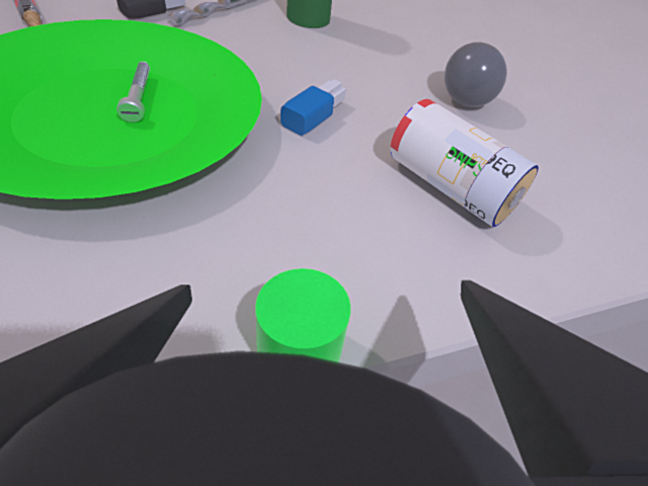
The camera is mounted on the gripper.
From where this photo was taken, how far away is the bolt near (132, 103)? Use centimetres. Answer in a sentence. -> The depth at the bolt near (132, 103) is 22.4 centimeters.
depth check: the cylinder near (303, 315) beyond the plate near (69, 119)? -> no
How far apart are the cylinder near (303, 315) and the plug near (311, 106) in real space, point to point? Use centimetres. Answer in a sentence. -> A string stretched from the cylinder near (303, 315) to the plug near (311, 106) would measure 13.3 centimeters.
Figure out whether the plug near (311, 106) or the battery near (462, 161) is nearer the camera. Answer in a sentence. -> Comparing how far the battery near (462, 161) and the plug near (311, 106) are from the camera, the nearer is the battery.
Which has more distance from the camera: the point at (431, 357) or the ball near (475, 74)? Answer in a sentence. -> Of the ball near (475, 74) and the point at (431, 357), the more remote from the camera is the ball near (475, 74).
